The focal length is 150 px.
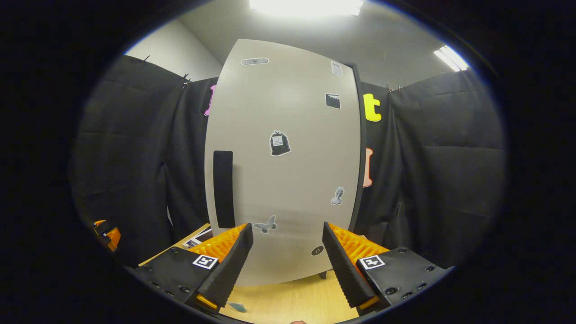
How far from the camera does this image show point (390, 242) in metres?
0.708

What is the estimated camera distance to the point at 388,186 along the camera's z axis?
2.860 feet

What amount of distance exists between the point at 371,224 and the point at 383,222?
109mm

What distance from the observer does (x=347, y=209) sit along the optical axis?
0.343 metres

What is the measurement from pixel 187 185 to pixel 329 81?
1101 mm

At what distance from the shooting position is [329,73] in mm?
300

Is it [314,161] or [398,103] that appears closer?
[314,161]

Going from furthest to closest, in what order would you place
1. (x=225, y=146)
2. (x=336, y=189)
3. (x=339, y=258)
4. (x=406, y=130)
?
(x=406, y=130) > (x=336, y=189) > (x=225, y=146) > (x=339, y=258)

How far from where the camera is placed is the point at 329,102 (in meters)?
0.304

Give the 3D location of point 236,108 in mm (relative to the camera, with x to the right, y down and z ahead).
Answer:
(-101, -123, 245)

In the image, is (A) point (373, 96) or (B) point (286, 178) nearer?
(B) point (286, 178)

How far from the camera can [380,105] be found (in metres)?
0.908

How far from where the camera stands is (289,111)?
0.906 ft

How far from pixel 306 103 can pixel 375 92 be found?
3.536 ft

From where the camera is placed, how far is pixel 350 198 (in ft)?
1.124

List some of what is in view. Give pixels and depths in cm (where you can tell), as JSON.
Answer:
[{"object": "books", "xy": [198, 237]}, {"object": "door", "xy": [288, 171], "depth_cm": 28.5}]

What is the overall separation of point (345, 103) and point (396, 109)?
95.7 centimetres

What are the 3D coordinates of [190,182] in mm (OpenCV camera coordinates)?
(-723, 143, 876)
